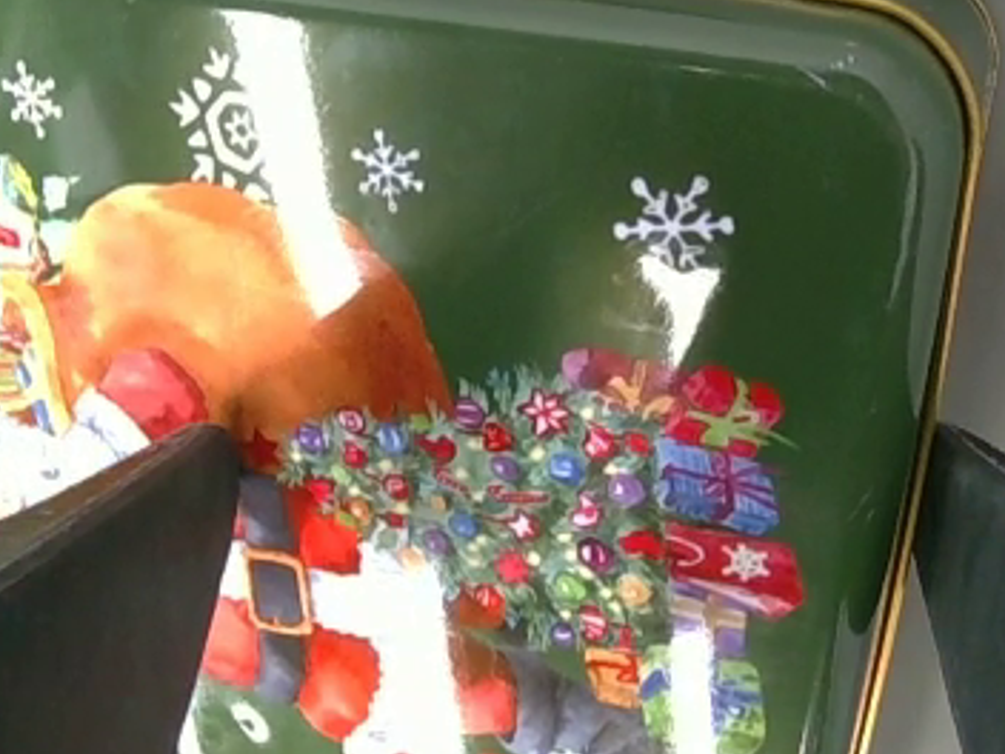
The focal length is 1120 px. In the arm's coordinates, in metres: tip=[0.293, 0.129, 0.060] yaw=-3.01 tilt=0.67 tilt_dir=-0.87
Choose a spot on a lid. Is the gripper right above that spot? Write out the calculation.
Lid: pixel (543, 241)
Where the gripper would land: (568, 446)
Offset right in the image: about 0.005 m, ignoring height (the point only appears left of the landing spot because of the viewpoint)
Offset up in the image: about 0.034 m
Image right, in the arm's axes = (cos(yaw), sin(yaw)) = (cos(-3.01), sin(-3.01)) = (-0.991, -0.131)
Image up, in the arm's axes = (-sin(yaw), cos(yaw)) = (0.131, -0.991)
Move = offset right * image right + offset up * image up = 0.005 * (-0.991, -0.131) + 0.034 * (0.131, -0.991) = (-0.001, -0.034) m
Target = tip + move = (0.293, 0.129) + (-0.001, -0.034) = (0.292, 0.095) m
Distance to move = sqrt((-0.001)^2 + (-0.034)^2) = 0.034 m
Lined up (within 0.02 m)? 0.034 >= 0.02, so no
